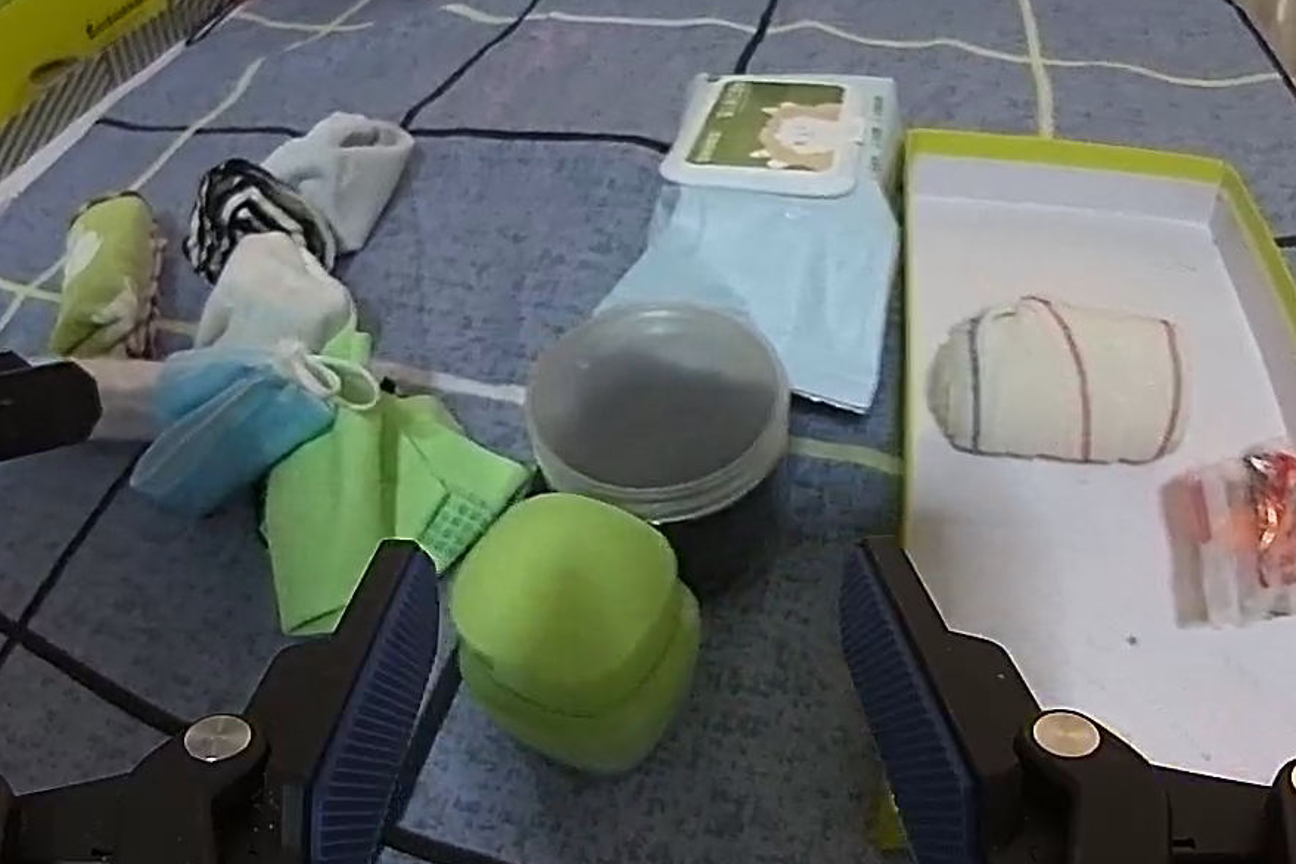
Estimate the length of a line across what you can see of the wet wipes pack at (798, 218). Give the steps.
True size ≈ 8.1 cm
Edge pixels: (662, 162), (895, 258)
Apparent size = √((895 − 662)² + (258 − 162)²) = 252 px
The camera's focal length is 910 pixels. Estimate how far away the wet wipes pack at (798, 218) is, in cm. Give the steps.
Depth = focal length × true size / apparent size = 910 × 8.1 / 252 = 29.2 cm
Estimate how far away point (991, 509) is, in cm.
26.1
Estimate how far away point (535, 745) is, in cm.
20.9
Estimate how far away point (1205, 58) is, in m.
0.461
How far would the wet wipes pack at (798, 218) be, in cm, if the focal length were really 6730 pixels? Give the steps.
Depth = focal length × true size / apparent size = 6730 × 8.1 / 252 = 216.3 cm
